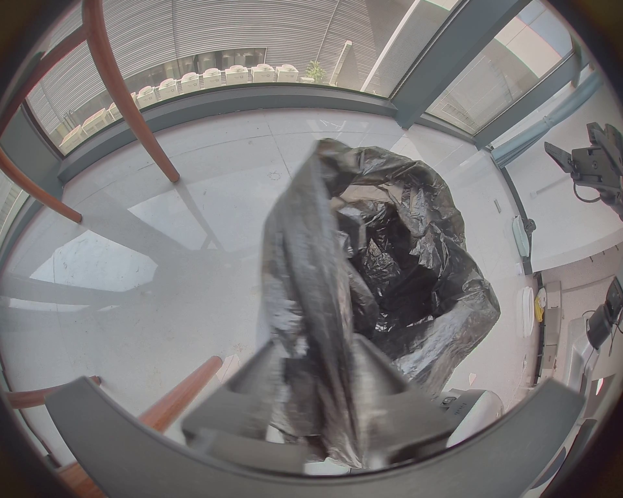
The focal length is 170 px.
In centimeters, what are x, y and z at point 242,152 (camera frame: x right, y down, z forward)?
(-18.1, -25.7, 39.0)

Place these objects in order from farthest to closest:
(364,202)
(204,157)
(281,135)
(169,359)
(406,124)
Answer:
(406,124) → (281,135) → (204,157) → (169,359) → (364,202)

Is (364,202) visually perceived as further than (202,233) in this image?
No

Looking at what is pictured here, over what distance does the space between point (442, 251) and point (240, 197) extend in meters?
0.382

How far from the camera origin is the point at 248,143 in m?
0.401

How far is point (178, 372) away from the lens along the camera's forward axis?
0.775 ft

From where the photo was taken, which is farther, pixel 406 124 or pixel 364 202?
pixel 406 124

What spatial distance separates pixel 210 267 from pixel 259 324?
0.488 ft

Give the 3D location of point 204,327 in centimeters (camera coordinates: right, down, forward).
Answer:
(-20.7, 15.2, 27.8)

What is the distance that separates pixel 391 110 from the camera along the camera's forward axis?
60.8cm

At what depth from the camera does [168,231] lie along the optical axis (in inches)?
11.74

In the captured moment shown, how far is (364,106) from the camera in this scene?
0.557 m

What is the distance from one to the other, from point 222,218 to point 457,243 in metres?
0.391

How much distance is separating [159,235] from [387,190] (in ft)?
1.388

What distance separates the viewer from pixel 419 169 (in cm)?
10.8

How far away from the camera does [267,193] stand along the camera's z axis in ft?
1.250

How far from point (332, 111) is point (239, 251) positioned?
61.4 cm

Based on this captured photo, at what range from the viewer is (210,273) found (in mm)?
306

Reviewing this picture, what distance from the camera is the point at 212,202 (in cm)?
34.0

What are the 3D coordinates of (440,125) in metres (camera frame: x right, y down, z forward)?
(0.869, -0.834, 0.796)

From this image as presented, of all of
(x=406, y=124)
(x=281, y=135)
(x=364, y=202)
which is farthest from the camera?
(x=406, y=124)

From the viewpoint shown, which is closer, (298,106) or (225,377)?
(225,377)

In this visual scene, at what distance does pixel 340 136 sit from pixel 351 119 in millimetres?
149
